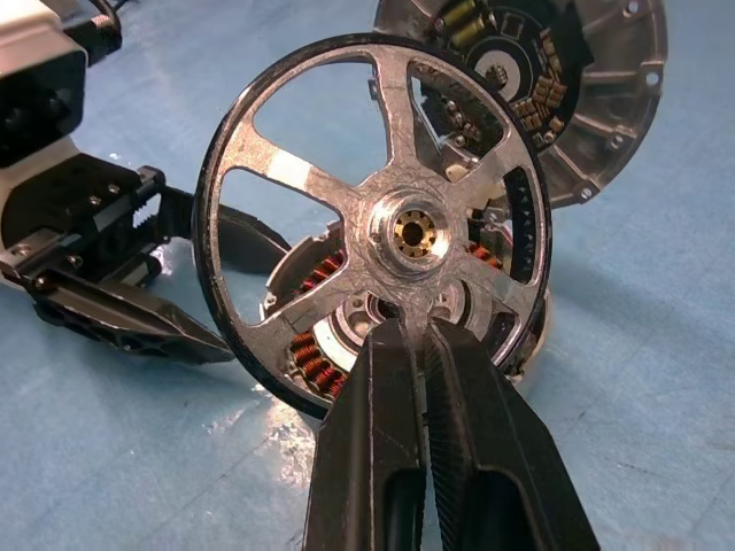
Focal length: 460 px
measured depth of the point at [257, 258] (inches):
8.3
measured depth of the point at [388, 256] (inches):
3.9
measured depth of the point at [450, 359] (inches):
3.0
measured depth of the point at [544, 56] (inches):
4.7
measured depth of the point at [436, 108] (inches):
5.5
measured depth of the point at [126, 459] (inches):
6.7
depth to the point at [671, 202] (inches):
8.1
